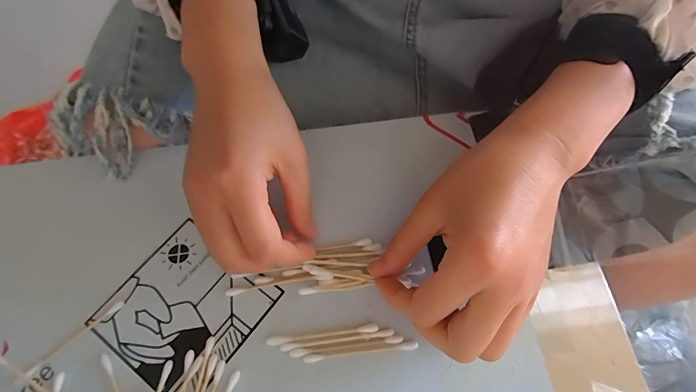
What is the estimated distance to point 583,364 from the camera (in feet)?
0.740

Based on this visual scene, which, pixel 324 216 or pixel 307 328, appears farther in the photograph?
pixel 324 216

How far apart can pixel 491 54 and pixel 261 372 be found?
11.32 inches

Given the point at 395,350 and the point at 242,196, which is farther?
the point at 395,350

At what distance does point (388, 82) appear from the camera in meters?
0.324

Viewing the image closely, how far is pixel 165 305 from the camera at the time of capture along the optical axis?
0.230m

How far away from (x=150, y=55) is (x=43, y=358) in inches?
8.32

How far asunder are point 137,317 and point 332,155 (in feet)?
0.580

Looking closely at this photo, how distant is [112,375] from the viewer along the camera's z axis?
0.699ft

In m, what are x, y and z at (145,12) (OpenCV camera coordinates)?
(-0.148, -0.134, 0.258)

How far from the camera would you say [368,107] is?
0.322 m

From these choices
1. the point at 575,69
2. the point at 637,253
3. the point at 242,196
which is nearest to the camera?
the point at 242,196

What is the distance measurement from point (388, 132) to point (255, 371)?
0.198 m

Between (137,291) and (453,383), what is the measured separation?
8.35 inches

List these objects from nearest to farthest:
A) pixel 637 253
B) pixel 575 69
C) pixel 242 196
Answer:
pixel 242 196 < pixel 575 69 < pixel 637 253

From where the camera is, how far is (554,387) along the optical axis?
220 millimetres

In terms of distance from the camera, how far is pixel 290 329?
0.224 meters

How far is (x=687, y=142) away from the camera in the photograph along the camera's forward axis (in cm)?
22.9

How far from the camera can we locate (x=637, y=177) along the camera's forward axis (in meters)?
0.247

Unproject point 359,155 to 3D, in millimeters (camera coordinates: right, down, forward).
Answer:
(9, -32, 285)

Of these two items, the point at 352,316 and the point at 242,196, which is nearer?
the point at 242,196

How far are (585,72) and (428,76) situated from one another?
14.4 cm

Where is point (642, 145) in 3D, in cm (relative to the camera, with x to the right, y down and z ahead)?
(19.9, -3.4, 24.4)
